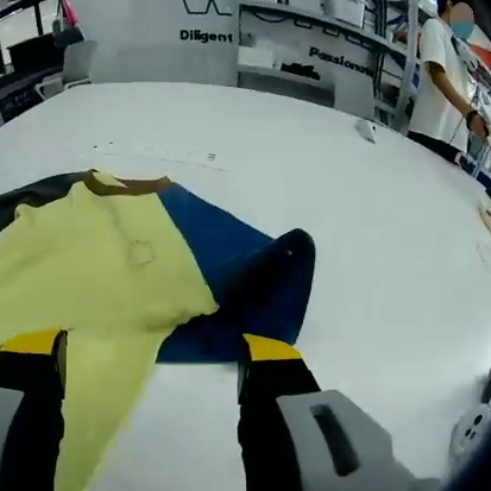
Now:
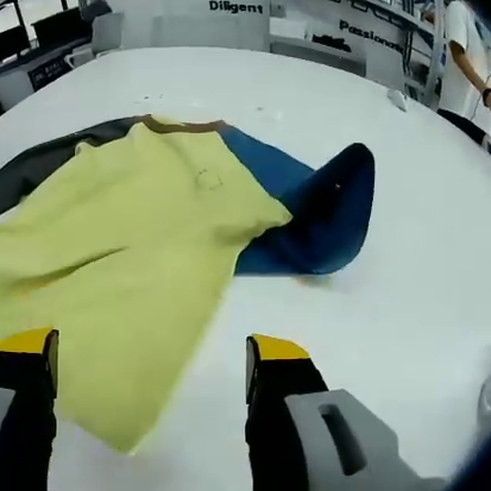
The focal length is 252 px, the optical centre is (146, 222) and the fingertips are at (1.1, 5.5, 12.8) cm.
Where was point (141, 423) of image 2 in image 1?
[75, 486]
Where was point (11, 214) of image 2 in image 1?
out of view
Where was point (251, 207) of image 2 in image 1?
[180, 289]
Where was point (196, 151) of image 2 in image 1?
[132, 218]
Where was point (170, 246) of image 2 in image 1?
[96, 330]
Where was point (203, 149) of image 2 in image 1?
[140, 215]
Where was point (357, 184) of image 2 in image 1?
[295, 271]
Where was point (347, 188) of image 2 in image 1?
[285, 274]
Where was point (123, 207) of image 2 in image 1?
[55, 282]
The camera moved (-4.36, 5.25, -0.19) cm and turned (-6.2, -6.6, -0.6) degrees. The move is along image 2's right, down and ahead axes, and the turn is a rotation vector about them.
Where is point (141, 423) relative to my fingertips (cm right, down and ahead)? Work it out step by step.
Match in image 1: (75, 486)
Lens distortion: too large to triangulate
Estimated depth ≈ 13.3 cm
Right of the camera ≈ -0.4 cm
Down from the camera ≈ 14.0 cm
Offset = (right, down, depth) − fingertips = (-0.4, 14.0, 13.3) − (1.1, 5.5, 12.8) = (-1.5, 8.5, 0.5) cm
Would the fingertips close on that exact spot? no
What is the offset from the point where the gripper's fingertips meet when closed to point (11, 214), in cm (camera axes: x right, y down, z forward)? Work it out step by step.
Match in image 1: out of view, so can't triangulate
Estimated depth ≈ 30.0 cm
Right of the camera ≈ -18.1 cm
Down from the camera ≈ -1.1 cm
Offset = (right, down, depth) − fingertips = (-18.1, -1.1, 30.0) − (1.1, 5.5, 12.8) = (-19.2, -6.6, 17.2) cm
Would the fingertips close on that exact spot? no
